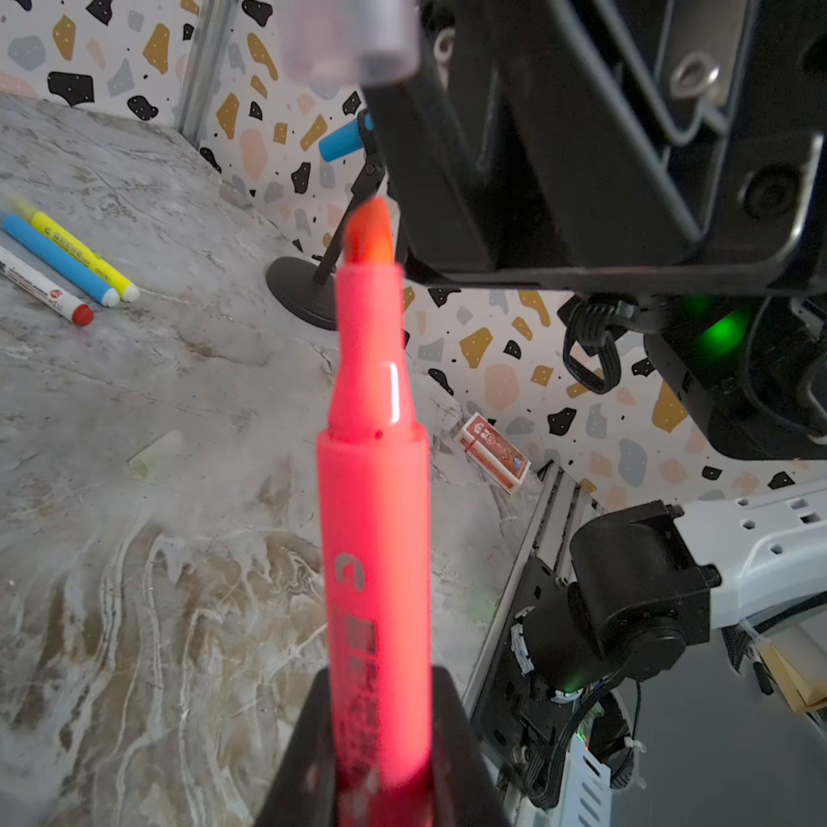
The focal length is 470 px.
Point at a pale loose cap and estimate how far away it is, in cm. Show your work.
Location: (154, 454)
Edge pixels: (136, 474), (180, 433)
Apparent size = sqrt((180 - 136)**2 + (474 - 433)**2) = 60 px
True size ~ 3.9 cm
Distance = focal length * true size / apparent size = 470 * 3.9 / 60 = 30.6 cm
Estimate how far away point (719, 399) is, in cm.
17.8
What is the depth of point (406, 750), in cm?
6.1
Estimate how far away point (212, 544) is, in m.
0.297
